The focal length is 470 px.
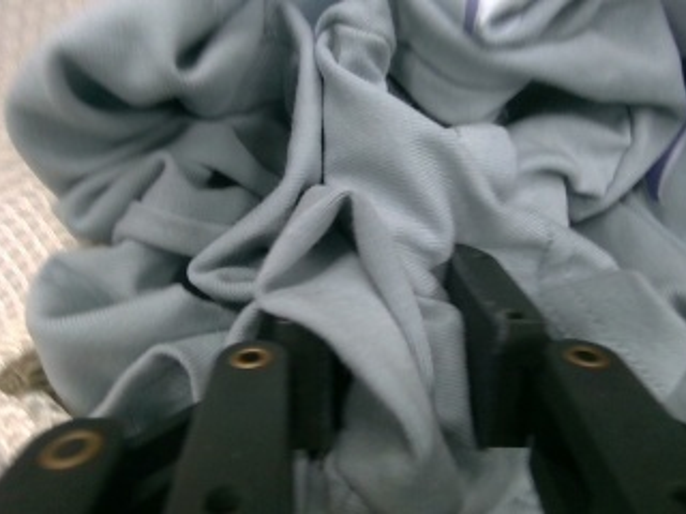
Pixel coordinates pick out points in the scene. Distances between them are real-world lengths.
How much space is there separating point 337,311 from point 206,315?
1.28 inches

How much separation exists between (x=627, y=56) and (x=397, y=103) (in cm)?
7.6

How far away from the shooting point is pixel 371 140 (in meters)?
0.09

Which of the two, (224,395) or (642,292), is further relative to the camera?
(642,292)

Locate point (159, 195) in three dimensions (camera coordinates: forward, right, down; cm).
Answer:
(10.6, -4.2, -1.4)

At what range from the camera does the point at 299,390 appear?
0.244 feet

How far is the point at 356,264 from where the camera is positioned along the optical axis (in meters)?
0.09

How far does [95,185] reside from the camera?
0.10 m

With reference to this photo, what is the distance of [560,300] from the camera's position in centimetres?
10.0

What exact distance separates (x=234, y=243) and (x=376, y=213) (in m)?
0.03

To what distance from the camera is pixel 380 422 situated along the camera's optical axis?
77mm

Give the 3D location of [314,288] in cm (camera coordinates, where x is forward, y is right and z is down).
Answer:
(8.7, -0.5, 0.6)

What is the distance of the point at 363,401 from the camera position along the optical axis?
79 mm

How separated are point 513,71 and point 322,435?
0.325ft

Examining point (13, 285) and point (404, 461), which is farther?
point (13, 285)

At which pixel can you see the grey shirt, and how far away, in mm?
(404, 140), 88 mm

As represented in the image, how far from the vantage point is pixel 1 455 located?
0.311ft

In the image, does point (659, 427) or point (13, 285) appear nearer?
point (659, 427)
